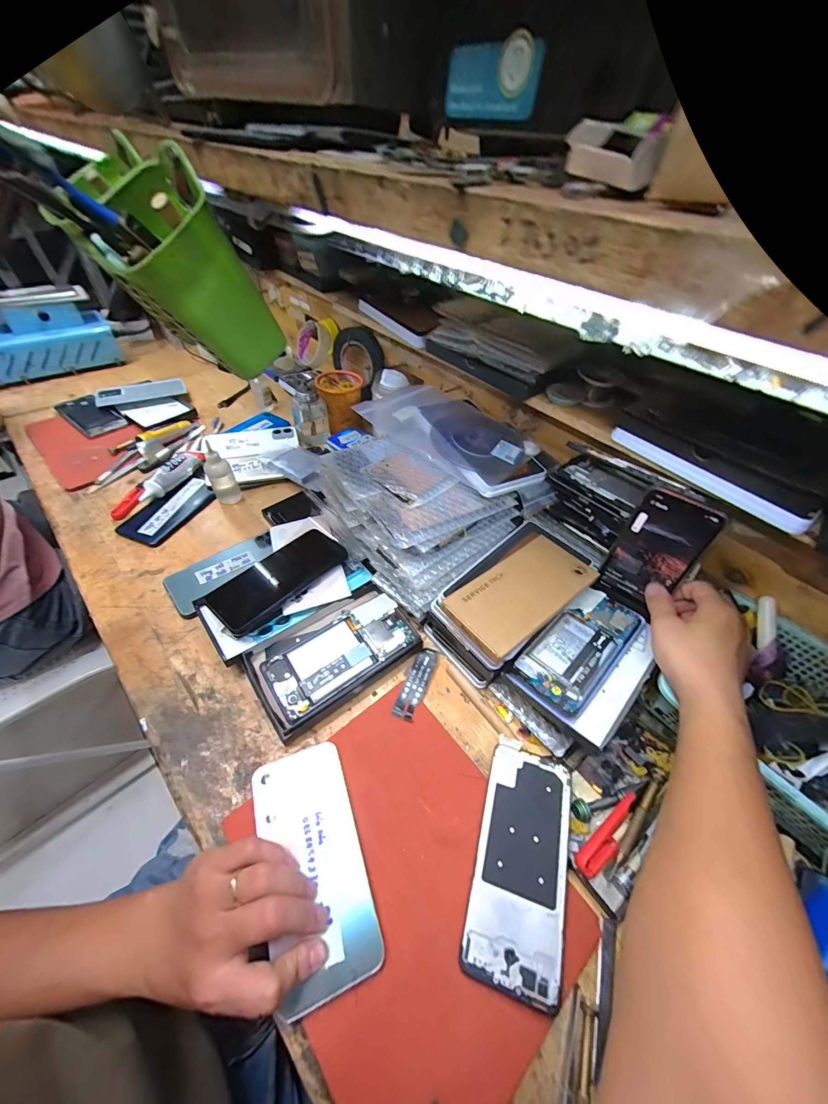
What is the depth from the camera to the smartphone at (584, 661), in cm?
39.1
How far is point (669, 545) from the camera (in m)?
0.39
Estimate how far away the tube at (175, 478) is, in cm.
58.4
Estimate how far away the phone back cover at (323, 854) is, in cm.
29.8
